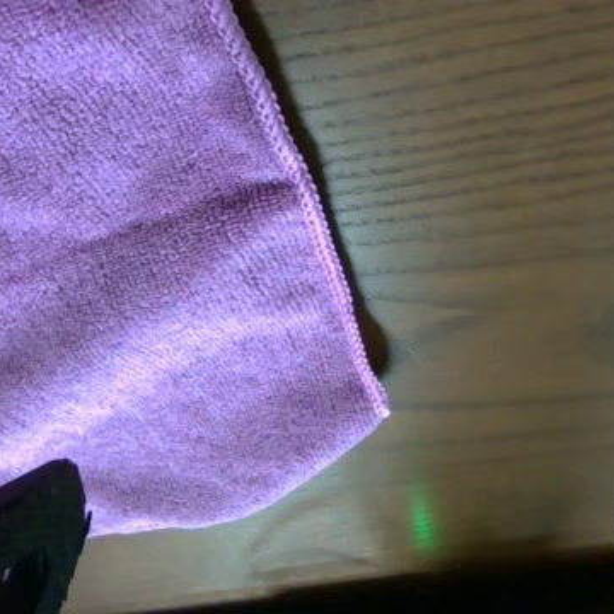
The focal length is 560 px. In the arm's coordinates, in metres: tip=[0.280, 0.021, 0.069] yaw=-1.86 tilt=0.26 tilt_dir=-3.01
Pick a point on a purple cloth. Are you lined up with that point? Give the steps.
Purple cloth: pixel (81, 304)
Spot straight below the gripper: (317, 249)
Error right in the image ≈ -0.073 m
Error up in the image ≈ -0.019 m
Image right, in the arm's axes = (cos(yaw), sin(yaw)) = (cos(-1.86), sin(-1.86)) = (-0.285, -0.958)
Image up, in the arm's axes = (-sin(yaw), cos(yaw)) = (0.958, -0.285)
Move = error right · image right + error up · image up = -0.073 · (-0.285, -0.958) + (-0.019) · (0.958, -0.285) = (0.003, 0.075) m
New position = tip + move = (0.280, 0.021) + (0.003, 0.075) = (0.283, 0.096) m
Distance to move = √(0.003² + 0.075²) = 0.075 m
Lined up (within 0.02 m)? 0.075 ≥ 0.02, so no
